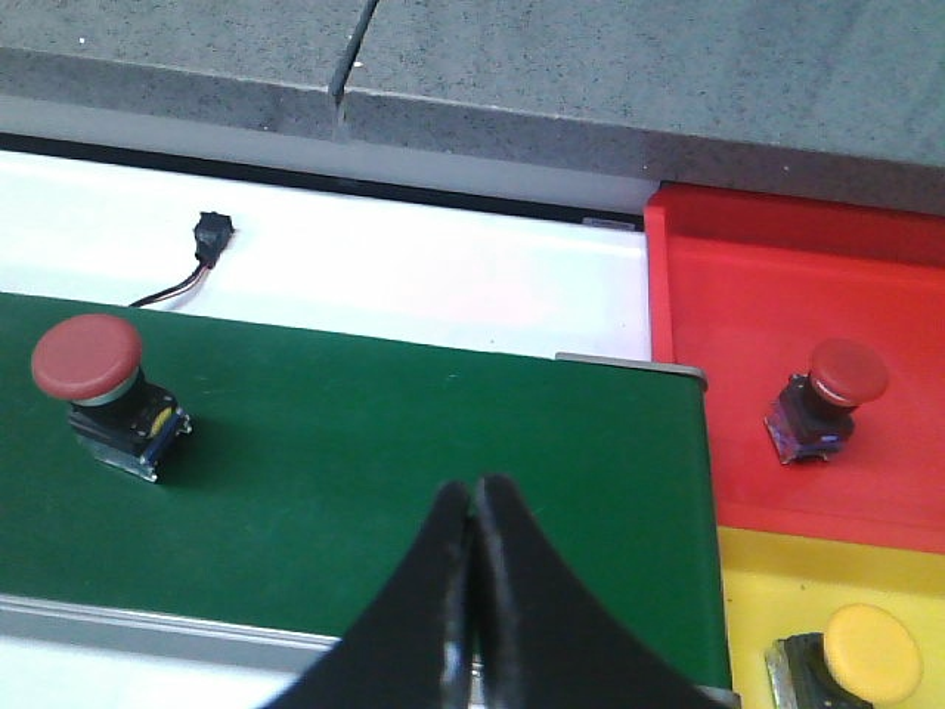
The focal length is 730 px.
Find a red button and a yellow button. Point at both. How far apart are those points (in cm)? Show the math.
Red button: pixel (90, 353), depth ≈ 27.6 cm
Yellow button: pixel (874, 660), depth ≈ 28.5 cm
Gap in the image plane ≈ 32.3 cm
Depth gap = 28.5 - 27.6 = 0.9 cm
Straight-line distance = √(gap in the image plane² + depth gap²) = √(32.3² + 0.9²) = 32.3 cm
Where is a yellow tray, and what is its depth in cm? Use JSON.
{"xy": [786, 582], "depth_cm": 38.1}
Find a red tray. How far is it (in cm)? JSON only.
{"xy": [759, 276], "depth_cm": 51.1}
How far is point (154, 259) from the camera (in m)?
0.490
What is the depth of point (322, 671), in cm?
6.5
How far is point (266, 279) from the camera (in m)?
0.485
